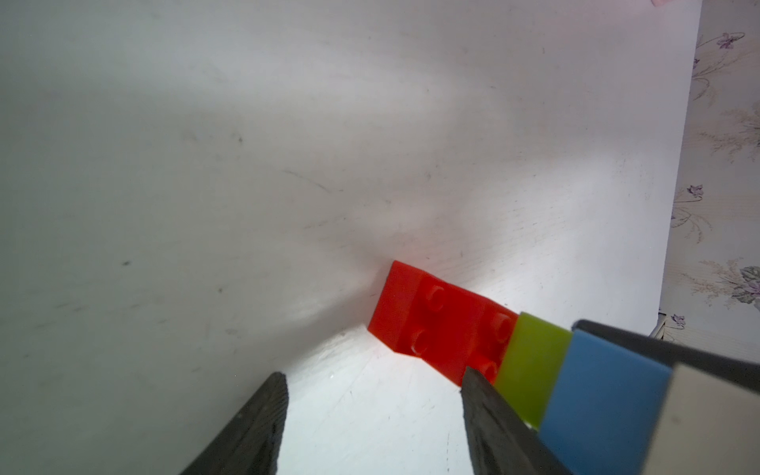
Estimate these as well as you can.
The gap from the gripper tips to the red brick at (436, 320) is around 3 centimetres.
